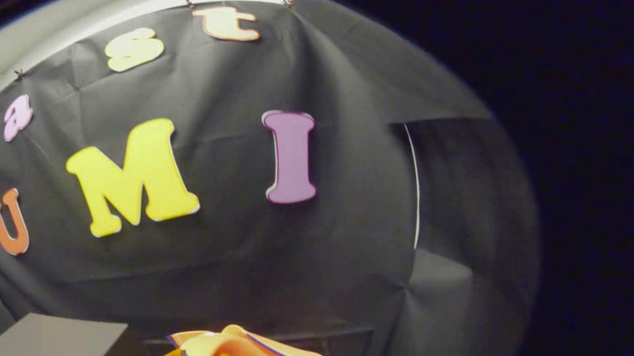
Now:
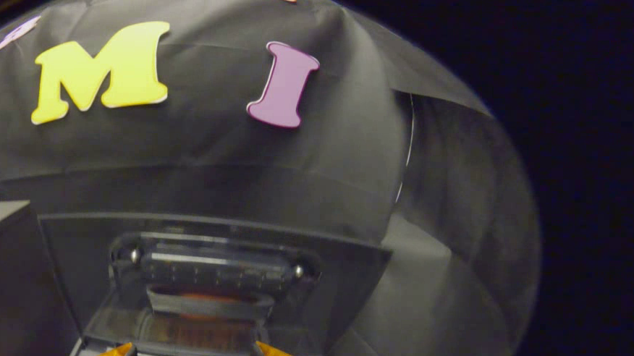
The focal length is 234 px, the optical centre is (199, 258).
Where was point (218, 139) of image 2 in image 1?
[252, 230]
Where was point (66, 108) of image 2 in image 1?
[119, 222]
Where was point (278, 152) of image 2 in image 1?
[302, 223]
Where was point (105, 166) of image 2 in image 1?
[165, 266]
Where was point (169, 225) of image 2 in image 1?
hidden
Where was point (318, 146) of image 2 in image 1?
[336, 207]
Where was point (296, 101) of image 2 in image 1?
[306, 171]
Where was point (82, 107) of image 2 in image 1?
[133, 222]
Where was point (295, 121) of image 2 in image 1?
[311, 192]
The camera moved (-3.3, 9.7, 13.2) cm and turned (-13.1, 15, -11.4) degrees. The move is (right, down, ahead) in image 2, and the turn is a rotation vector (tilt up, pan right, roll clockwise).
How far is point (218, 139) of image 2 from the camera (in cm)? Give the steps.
In image 1: (252, 230)
Lens distortion: too large to triangulate
Depth by eye ~ 45.0 cm
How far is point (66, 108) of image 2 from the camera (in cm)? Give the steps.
In image 1: (119, 222)
Lens distortion: too large to triangulate
Depth by eye ~ 36.9 cm
